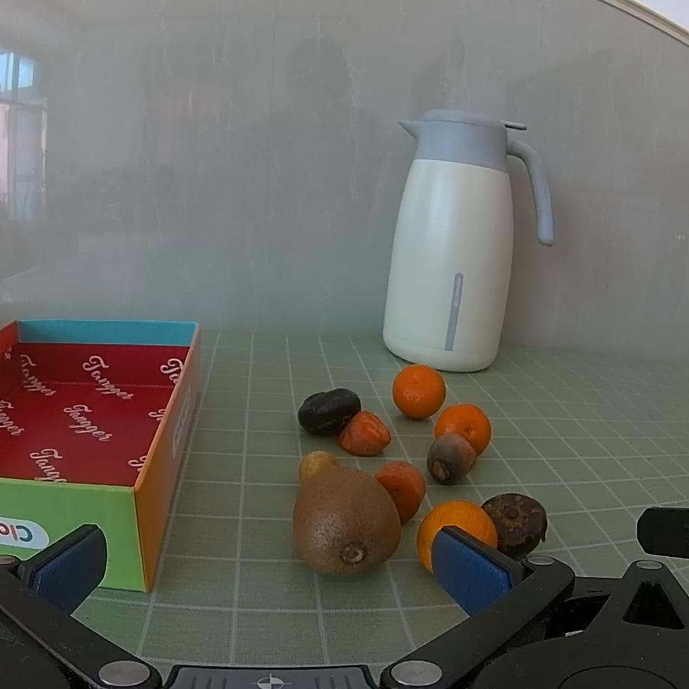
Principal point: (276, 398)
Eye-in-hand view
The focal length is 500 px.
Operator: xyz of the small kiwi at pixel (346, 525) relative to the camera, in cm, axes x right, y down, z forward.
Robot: [3.2, 5.0, 21.2]
